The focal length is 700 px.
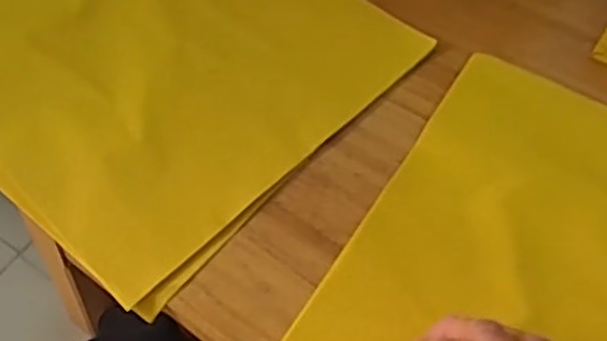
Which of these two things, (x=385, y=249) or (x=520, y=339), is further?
(x=385, y=249)

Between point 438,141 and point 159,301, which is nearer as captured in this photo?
point 159,301

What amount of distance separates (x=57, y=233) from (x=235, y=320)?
0.405ft

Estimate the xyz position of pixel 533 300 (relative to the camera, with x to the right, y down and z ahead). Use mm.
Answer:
(127, 74, 437)

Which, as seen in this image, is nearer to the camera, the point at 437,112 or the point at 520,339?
the point at 520,339

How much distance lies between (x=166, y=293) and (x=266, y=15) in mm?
237

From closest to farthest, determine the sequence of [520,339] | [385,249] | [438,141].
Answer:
1. [520,339]
2. [385,249]
3. [438,141]

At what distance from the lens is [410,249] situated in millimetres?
448

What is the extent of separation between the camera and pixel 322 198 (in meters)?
0.47

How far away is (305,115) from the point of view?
0.50 m

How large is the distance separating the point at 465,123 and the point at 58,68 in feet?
0.95

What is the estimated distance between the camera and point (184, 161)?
466 mm

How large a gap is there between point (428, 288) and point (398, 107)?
0.443 ft

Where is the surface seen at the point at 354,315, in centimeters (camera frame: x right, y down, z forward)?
(2.7, 8.4, 42.3)

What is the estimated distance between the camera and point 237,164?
1.542 ft

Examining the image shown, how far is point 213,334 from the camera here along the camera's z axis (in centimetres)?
40.9

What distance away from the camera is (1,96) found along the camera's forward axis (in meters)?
0.48

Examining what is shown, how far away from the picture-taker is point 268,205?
458mm

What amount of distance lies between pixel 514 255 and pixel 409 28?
0.614 ft

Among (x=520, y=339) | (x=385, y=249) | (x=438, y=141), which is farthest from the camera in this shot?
(x=438, y=141)

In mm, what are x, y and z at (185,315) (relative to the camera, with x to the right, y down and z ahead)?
(-70, 86, 413)

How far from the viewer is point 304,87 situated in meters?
0.51

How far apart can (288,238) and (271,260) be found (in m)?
0.02
